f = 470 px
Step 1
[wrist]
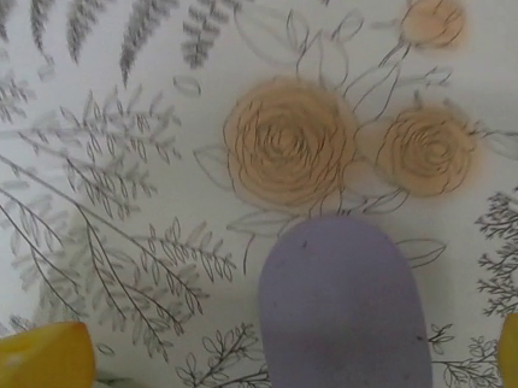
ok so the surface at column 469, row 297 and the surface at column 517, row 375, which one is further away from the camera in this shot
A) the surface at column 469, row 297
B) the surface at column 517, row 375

A) the surface at column 469, row 297

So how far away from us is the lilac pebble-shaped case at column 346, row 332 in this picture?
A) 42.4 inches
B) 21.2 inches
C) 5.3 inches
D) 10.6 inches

C) 5.3 inches

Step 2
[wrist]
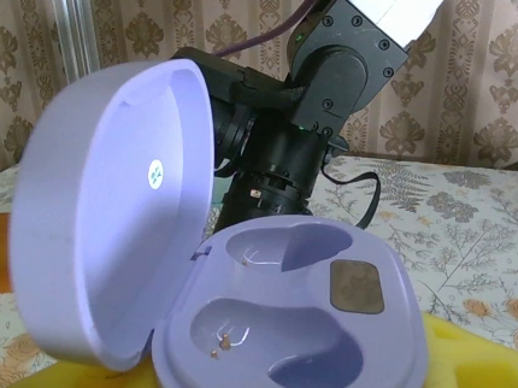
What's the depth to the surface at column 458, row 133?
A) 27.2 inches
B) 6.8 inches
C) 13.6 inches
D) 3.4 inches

A) 27.2 inches

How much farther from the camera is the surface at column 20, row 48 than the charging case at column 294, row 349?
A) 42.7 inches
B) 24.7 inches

B) 24.7 inches

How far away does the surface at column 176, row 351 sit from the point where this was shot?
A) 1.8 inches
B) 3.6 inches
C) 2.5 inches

C) 2.5 inches

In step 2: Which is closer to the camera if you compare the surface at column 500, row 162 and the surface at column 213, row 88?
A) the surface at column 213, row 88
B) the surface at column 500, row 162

A) the surface at column 213, row 88

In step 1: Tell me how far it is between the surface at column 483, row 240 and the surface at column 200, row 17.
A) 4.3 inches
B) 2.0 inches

A) 4.3 inches

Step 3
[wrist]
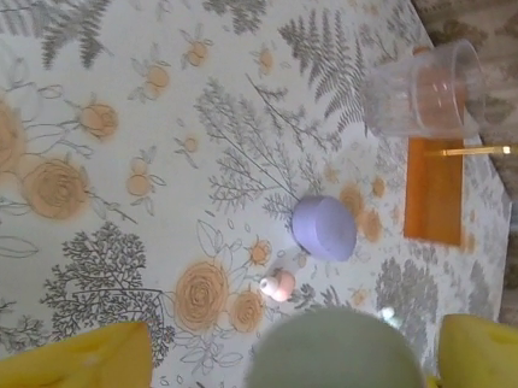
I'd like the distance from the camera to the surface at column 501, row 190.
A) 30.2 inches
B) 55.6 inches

A) 30.2 inches

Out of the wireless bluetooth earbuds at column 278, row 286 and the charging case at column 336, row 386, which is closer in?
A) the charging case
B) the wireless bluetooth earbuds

A) the charging case

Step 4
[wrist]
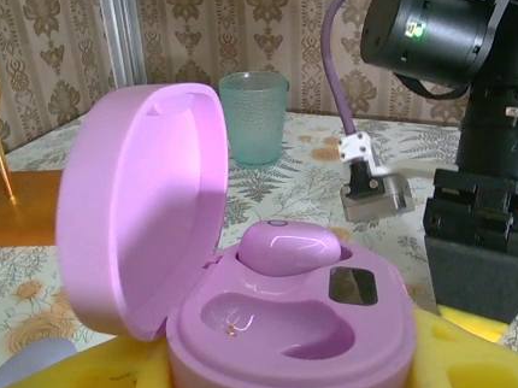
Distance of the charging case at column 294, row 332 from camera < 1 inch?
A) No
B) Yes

A) No

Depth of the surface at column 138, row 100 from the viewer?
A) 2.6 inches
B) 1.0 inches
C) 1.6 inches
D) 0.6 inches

A) 2.6 inches

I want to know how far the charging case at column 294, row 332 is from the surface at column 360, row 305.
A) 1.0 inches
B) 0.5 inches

B) 0.5 inches

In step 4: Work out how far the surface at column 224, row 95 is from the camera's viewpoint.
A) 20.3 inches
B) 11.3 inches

A) 20.3 inches

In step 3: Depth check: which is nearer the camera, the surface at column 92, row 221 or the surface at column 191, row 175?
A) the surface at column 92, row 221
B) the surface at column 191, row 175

A) the surface at column 92, row 221

